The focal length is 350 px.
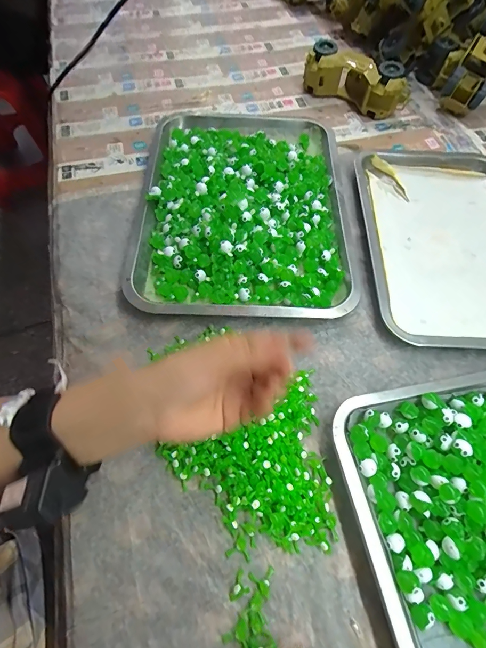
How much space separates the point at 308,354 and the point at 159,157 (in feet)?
1.098

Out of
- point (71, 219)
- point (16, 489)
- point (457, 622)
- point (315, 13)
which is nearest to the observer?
point (16, 489)

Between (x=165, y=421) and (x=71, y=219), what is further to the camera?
(x=71, y=219)

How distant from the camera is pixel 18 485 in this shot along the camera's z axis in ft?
0.752

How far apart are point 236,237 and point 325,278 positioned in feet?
0.371

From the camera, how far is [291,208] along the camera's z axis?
0.445m

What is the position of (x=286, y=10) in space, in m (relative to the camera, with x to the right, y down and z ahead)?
(0.094, -0.676, 0.747)

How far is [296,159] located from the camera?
0.477 meters

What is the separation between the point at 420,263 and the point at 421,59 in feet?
1.497

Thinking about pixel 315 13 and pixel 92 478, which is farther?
pixel 315 13

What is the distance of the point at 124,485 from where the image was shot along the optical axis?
0.304 m

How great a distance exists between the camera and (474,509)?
10.75 inches

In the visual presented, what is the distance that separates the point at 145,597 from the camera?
0.873 feet

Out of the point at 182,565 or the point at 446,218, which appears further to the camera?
the point at 446,218

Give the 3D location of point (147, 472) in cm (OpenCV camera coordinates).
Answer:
(-8.5, 13.2, 30.8)

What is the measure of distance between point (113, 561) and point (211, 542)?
0.257 ft

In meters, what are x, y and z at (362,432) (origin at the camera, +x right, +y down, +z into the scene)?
(0.105, 0.096, 0.305)

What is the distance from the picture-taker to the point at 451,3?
557mm

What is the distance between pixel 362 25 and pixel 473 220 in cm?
45.9

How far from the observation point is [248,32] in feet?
2.288

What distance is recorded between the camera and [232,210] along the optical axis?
16.16 inches

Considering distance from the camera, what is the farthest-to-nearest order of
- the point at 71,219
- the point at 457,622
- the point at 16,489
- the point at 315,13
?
the point at 315,13
the point at 71,219
the point at 457,622
the point at 16,489

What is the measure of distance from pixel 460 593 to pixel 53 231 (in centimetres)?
54.8
